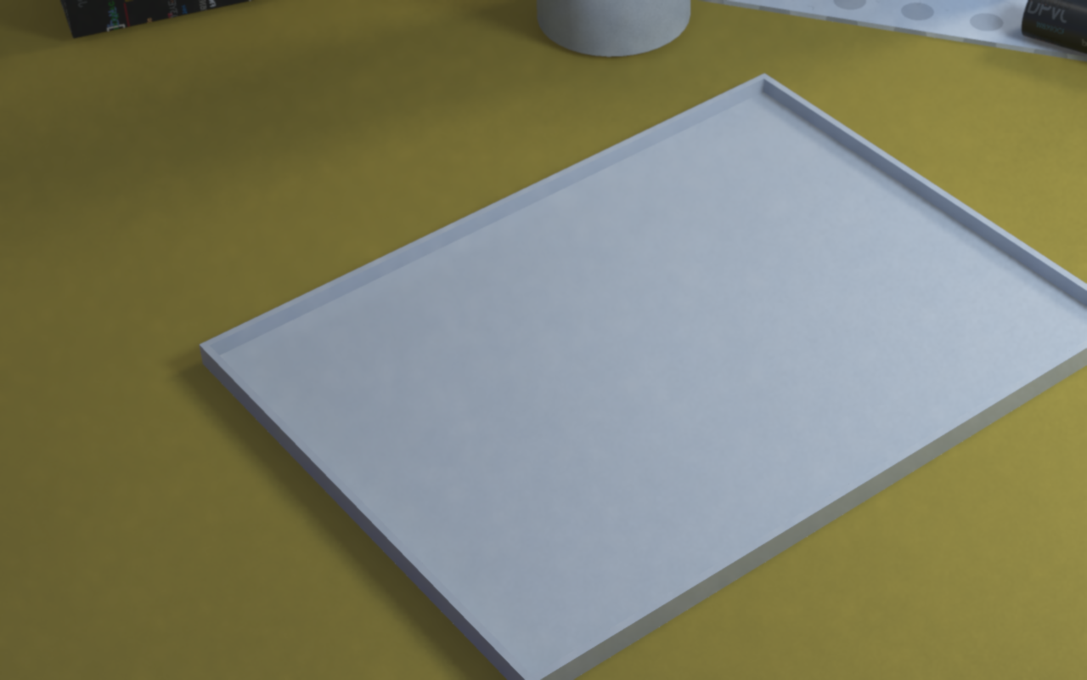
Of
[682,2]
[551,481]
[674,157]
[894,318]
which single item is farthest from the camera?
[682,2]

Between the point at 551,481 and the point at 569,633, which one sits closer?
the point at 569,633

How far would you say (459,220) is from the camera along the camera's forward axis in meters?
0.916

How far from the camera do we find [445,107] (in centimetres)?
99.8

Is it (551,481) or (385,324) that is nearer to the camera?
(551,481)

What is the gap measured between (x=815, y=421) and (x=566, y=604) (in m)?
0.134

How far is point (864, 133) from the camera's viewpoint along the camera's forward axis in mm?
971

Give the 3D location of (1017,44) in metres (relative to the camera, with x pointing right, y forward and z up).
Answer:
(0.228, 1.016, 0.142)

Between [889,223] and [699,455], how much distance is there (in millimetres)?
166

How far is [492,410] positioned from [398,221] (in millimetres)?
135

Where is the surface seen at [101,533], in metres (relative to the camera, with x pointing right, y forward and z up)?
(-0.167, 0.796, -0.073)

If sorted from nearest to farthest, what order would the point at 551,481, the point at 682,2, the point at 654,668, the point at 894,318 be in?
the point at 654,668 → the point at 551,481 → the point at 894,318 → the point at 682,2

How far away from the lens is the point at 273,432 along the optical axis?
0.830 m

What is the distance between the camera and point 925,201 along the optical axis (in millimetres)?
926

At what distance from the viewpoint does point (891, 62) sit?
3.325 ft

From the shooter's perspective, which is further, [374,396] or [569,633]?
[374,396]

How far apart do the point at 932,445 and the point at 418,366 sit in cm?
20.8

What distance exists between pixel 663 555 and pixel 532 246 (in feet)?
0.619

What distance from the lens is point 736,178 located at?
944mm

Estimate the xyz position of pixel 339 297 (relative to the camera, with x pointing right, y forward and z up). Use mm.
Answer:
(-86, 891, 18)

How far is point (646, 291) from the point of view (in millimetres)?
887

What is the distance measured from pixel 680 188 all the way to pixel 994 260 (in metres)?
0.141

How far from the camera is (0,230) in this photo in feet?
3.080
